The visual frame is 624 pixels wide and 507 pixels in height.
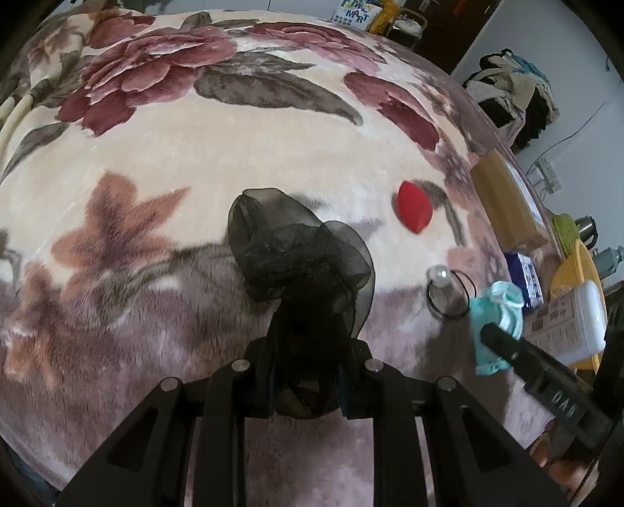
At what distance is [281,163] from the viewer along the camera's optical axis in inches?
9.28

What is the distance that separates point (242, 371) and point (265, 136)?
26.0cm

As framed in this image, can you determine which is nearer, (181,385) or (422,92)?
(181,385)

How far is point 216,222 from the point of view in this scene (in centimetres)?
19.2

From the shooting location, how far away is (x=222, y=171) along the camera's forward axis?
0.734ft

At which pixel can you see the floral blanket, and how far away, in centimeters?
[156, 164], 21.5 centimeters

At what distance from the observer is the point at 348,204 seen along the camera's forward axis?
0.229 metres

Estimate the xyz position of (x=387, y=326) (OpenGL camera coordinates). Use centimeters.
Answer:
(6.9, -5.9, -20.5)

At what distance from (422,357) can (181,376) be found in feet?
0.701

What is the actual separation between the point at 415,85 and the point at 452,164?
0.267 metres

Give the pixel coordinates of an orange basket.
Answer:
[585,269]

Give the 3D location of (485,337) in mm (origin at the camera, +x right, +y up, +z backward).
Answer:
(132, -58, -140)

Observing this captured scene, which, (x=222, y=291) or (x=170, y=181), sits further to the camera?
(x=170, y=181)

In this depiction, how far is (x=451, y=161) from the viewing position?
12.98 inches

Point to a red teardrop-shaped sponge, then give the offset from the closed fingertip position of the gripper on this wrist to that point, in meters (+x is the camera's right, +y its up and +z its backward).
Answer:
[413, 211], offset (0.109, 0.088, -0.106)

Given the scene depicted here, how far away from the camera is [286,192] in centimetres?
21.6

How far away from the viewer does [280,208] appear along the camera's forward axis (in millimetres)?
99

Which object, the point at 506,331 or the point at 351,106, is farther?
the point at 351,106

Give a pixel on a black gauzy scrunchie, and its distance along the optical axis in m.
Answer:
(300, 257), 0.092 m

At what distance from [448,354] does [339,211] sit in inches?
7.25

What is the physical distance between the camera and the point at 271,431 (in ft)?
0.486

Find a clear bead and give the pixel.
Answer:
(441, 274)
